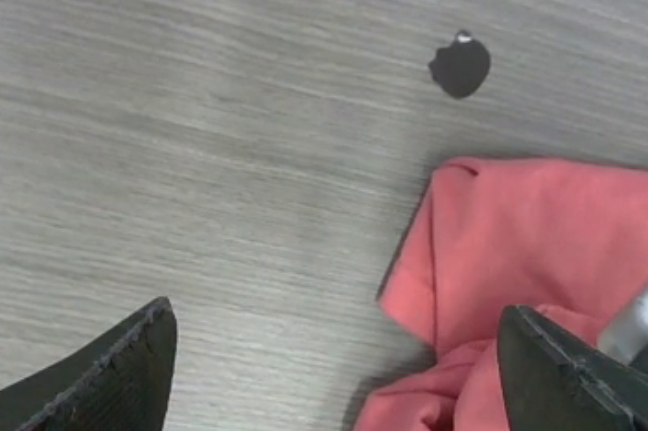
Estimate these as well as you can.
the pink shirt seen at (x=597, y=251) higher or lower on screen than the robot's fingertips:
Higher
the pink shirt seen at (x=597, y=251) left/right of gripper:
Right
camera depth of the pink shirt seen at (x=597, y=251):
318 mm
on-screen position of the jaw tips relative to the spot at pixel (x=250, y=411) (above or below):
Above
